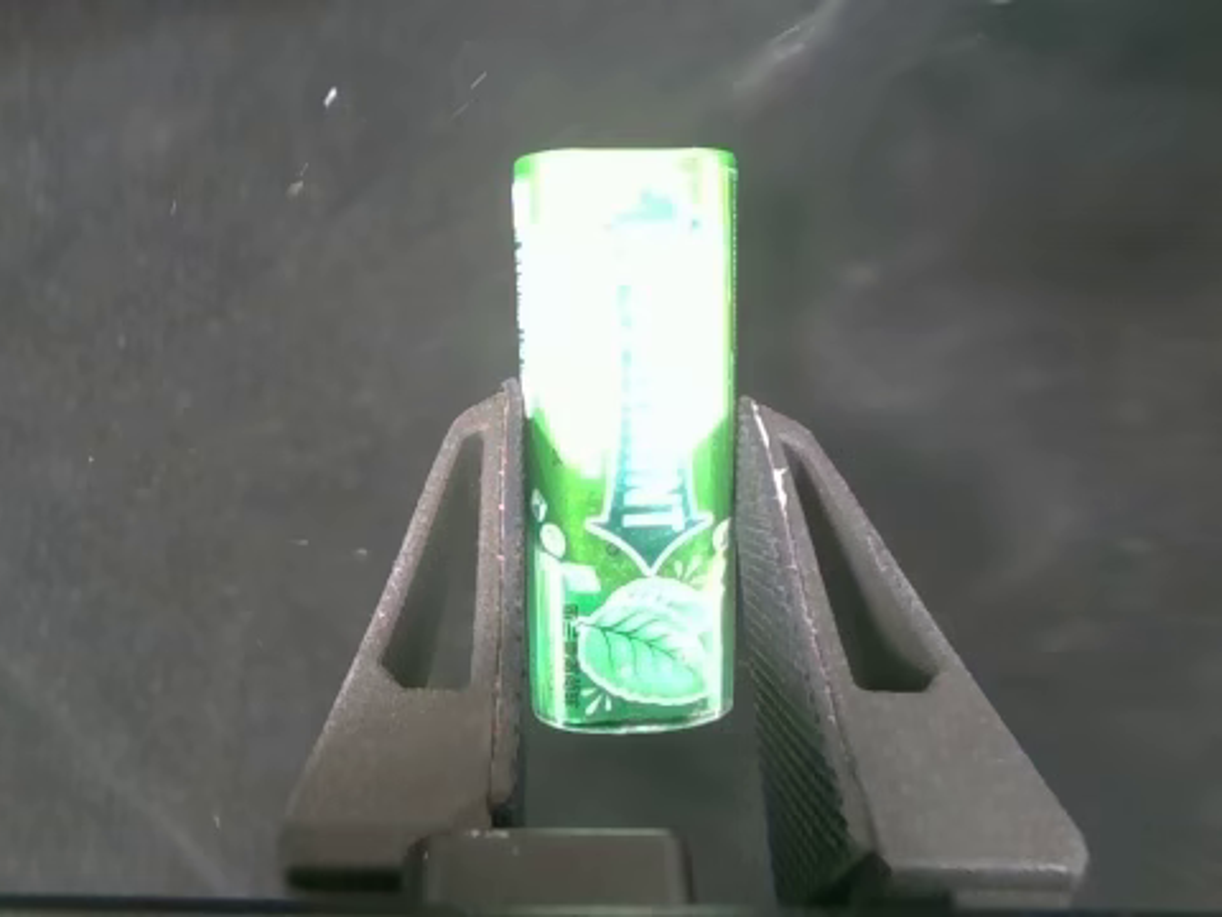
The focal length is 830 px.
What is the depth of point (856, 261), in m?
0.134
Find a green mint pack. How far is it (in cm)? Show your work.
Pixel: (622, 306)
Edge pixels: (623, 149), (623, 732)
Span in the image = 732 - 149 = 583 px
Physical span ≈ 7.6 cm
Distance from the camera = focal length * physical span / span in the image = 830 * 7.6 / 583 = 10.8 cm
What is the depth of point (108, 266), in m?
0.130
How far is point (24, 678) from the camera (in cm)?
14.0
